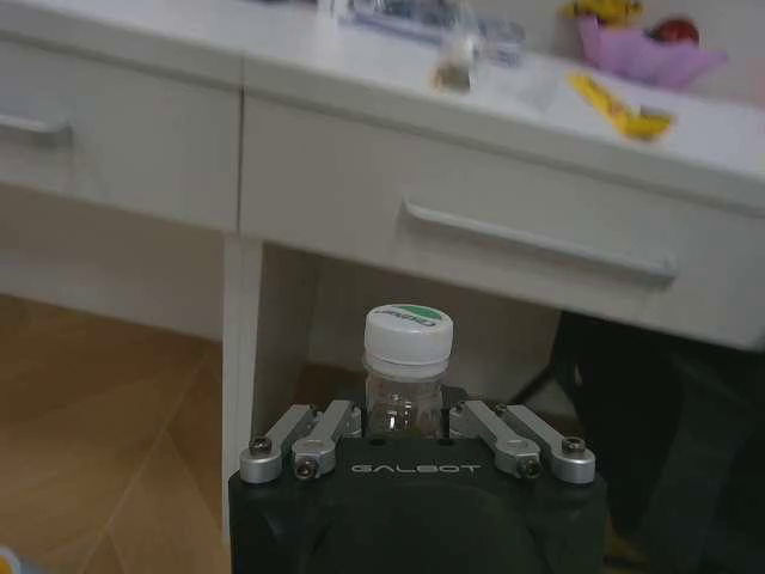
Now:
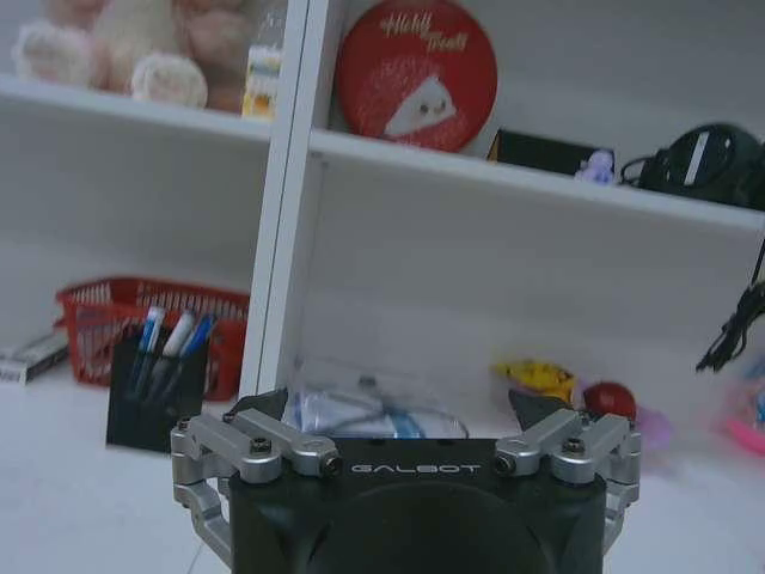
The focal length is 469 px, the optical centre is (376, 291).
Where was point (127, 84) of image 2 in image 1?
out of view
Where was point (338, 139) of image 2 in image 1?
out of view
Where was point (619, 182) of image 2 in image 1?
out of view
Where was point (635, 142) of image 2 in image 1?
out of view
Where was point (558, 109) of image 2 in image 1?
out of view
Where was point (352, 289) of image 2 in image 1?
out of view
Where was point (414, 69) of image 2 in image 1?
out of view
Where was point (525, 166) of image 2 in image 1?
out of view
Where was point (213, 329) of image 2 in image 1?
out of view
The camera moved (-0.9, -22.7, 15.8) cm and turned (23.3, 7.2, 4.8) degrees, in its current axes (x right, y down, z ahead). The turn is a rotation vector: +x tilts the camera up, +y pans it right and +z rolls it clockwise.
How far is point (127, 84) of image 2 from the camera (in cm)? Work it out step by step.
In image 1: out of view, so can't triangulate
Depth by eye ~ 55.0 cm
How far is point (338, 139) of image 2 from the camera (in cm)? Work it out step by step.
In image 1: out of view, so can't triangulate
Depth by eye ~ 47.4 cm
